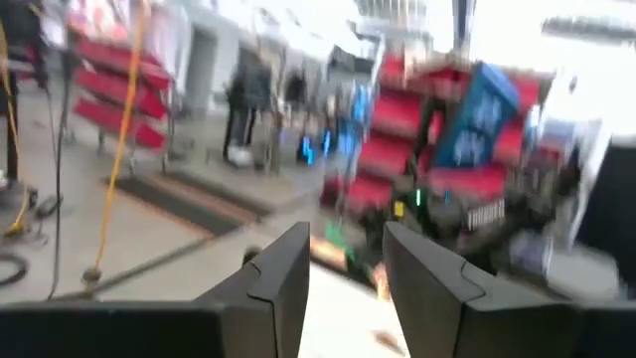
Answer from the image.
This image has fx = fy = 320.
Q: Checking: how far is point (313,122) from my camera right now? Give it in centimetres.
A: 471.1 centimetres
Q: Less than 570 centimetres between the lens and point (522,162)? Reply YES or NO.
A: YES
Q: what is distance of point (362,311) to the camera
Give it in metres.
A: 0.653 metres
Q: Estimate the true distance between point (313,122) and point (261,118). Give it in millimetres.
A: 761 millimetres
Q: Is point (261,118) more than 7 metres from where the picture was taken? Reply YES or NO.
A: NO
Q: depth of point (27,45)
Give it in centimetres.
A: 195.1 centimetres
